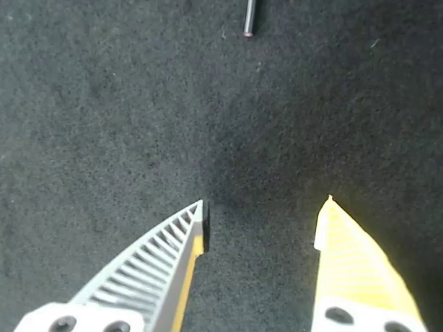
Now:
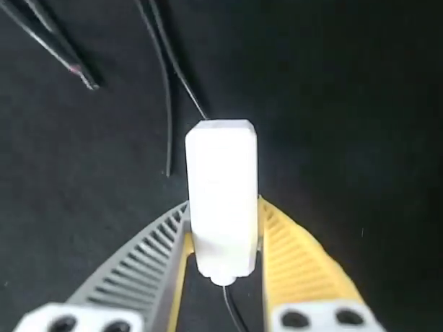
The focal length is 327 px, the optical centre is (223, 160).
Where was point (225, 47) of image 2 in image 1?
out of view
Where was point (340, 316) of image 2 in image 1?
on the gripper
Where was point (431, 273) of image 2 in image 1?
out of view
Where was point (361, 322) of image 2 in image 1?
on the gripper
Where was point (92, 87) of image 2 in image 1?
out of view
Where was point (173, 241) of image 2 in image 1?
on the gripper
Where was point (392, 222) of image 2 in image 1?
out of view
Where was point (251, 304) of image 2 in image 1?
hidden
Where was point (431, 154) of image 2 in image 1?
out of view
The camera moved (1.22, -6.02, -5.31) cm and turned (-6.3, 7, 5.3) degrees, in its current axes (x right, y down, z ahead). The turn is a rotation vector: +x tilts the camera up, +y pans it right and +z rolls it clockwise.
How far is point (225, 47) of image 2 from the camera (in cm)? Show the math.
Match in image 1: out of view, so can't triangulate
Estimated depth ~ 14.4 cm
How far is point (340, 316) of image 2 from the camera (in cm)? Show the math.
Match in image 1: it moves with the camera, so can't triangulate
Estimated depth ~ 7.4 cm
